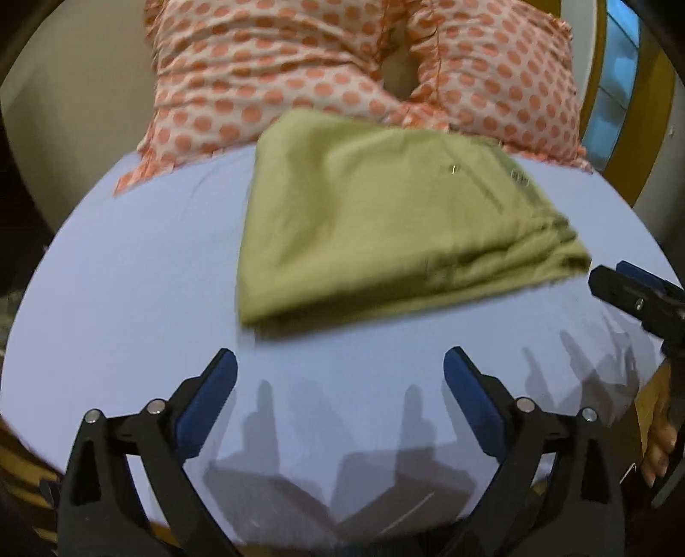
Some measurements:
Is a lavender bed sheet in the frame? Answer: Yes
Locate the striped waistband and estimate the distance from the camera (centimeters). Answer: I can't spot any striped waistband.
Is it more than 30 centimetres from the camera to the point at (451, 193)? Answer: No
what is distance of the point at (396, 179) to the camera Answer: Its depth is about 22.6 centimetres.
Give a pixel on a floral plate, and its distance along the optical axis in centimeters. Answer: The camera can't see the floral plate from here.
